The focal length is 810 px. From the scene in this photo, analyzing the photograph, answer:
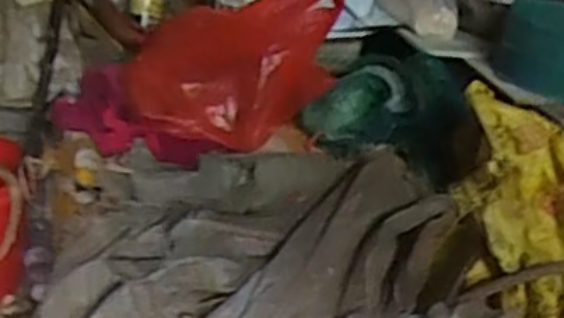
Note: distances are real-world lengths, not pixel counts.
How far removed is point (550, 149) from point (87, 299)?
2.298ft

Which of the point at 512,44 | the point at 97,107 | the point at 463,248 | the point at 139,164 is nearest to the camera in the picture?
the point at 139,164

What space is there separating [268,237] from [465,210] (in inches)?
15.11

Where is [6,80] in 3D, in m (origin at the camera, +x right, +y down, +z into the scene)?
(-0.435, -0.124, 1.276)

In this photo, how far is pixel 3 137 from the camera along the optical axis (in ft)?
4.505

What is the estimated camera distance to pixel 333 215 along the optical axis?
1027mm

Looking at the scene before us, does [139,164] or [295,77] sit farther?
[295,77]

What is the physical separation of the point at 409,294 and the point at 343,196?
267 millimetres

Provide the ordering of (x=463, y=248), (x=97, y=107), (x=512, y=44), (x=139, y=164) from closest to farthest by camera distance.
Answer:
(x=139, y=164), (x=97, y=107), (x=463, y=248), (x=512, y=44)

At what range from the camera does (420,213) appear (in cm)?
100.1

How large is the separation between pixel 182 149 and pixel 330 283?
347 millimetres

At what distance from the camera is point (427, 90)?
1.378 m

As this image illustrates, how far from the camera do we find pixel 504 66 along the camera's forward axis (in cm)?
144.8

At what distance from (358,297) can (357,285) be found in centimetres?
1.5

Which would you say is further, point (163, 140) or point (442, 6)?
point (442, 6)

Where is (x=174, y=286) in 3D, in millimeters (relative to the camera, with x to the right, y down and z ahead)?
(-135, 160, 1008)

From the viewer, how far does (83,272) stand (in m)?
1.021

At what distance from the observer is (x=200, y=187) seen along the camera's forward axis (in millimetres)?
1039

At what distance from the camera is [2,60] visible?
4.276ft

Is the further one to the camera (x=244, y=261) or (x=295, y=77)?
(x=295, y=77)

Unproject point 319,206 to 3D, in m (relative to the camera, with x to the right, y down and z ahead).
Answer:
(0.050, 0.063, 1.065)

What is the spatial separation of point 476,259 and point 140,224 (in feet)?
1.852

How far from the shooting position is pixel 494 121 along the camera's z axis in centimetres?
116.7
